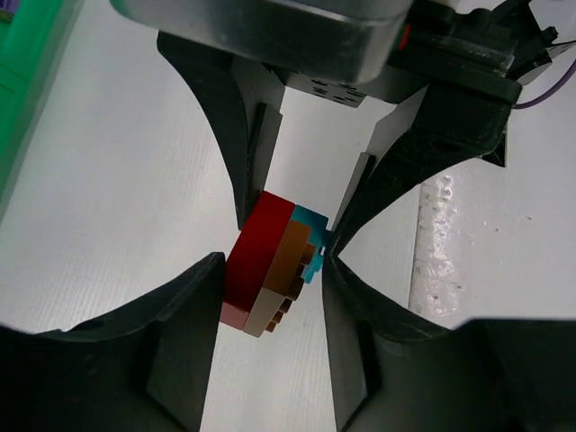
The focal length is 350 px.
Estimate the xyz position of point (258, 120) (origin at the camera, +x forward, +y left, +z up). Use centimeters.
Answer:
(13.6, 1.0, 3.9)

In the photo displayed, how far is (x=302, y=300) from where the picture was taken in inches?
14.95

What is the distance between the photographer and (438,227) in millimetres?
442

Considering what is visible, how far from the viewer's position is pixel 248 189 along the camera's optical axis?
0.160 metres

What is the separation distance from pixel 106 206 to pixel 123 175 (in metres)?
0.036

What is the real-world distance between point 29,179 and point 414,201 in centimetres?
42.2

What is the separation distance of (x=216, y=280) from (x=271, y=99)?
0.079 metres

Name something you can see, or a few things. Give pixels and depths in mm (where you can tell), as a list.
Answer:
- cyan brick (313,239)
- red brick (256,247): 167 mm

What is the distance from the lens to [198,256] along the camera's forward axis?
14.21 inches

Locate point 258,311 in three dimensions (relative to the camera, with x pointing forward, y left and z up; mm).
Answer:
(147, 11, -38)

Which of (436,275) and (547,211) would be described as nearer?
(436,275)

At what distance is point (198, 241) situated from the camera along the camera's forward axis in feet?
1.193

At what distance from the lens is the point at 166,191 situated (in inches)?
14.38

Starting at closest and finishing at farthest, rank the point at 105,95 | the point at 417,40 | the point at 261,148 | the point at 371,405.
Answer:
the point at 371,405, the point at 417,40, the point at 261,148, the point at 105,95

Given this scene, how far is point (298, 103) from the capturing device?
1.392ft

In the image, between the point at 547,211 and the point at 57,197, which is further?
the point at 547,211

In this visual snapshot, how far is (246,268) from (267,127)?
6.3 cm

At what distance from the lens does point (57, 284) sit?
12.74 inches
